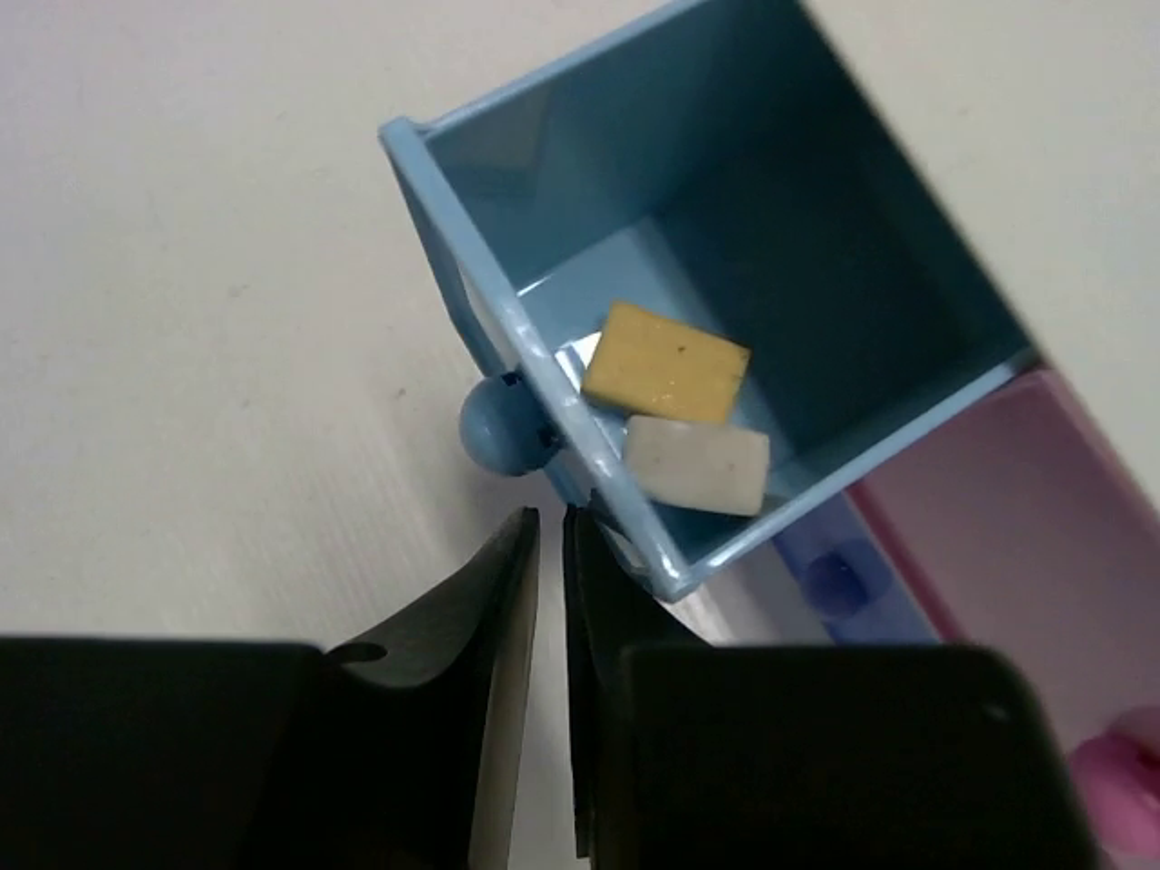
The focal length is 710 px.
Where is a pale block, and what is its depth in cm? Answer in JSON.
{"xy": [698, 464], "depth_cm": 12.0}
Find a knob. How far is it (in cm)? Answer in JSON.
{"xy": [499, 430], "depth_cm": 12.4}
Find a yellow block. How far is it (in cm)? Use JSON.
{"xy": [671, 359], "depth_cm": 15.1}
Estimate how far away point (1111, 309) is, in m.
0.094
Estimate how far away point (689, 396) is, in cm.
15.0
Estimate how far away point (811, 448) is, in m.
0.158
